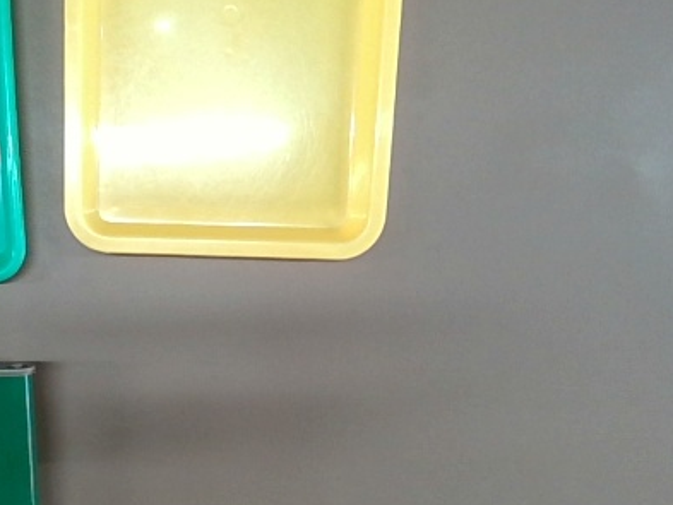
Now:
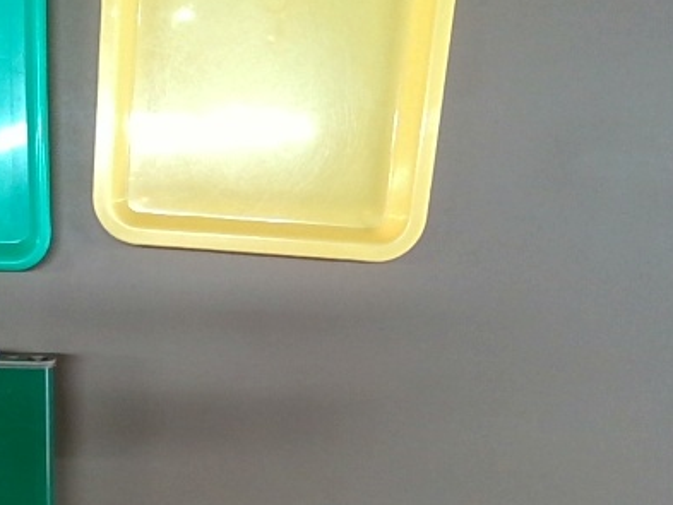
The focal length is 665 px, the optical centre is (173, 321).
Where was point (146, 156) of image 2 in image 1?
[115, 168]
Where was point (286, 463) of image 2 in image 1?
[264, 458]
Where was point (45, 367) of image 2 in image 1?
[24, 374]
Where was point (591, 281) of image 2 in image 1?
[548, 269]
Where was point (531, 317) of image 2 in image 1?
[493, 306]
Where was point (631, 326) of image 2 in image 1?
[588, 311]
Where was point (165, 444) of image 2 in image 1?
[146, 445]
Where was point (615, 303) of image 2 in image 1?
[572, 290]
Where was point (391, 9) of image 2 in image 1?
[342, 18]
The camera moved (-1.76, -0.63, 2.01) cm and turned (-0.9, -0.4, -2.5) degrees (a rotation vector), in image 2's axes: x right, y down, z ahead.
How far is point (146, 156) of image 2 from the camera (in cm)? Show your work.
Match in image 1: (115, 168)
Lens distortion: small
Without the rotation = (115, 168) rotated by (0.9, 0.4, 2.5) degrees = (126, 155)
Parallax in x = 126 - 146 = -20 px
Pixels from centre = 126 - 173 = -47 px
Depth = (focal length · move right - pixels from centre · move ahead) / parallax = (665 · (-1.76) - (-47) · 2.01) / (-20) = (-1170.4 - (-94.47)) / (-20) = -1075.93 / (-20) = 53.8 cm
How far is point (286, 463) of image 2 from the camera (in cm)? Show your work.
Match in image 1: (264, 458)
Lens distortion: small
Without the rotation = (264, 458) rotated by (0.9, 0.4, 2.5) degrees = (263, 451)
Parallax in x = 263 - 286 = -23 px
Pixels from centre = 263 - 173 = 90 px
Depth = (focal length · move right - pixels from centre · move ahead) / parallax = (665 · (-1.76) - 90 · 2.01) / (-23) = (-1170.4 - 180.9) / (-23) = -1351.3 / (-23) = 58.8 cm
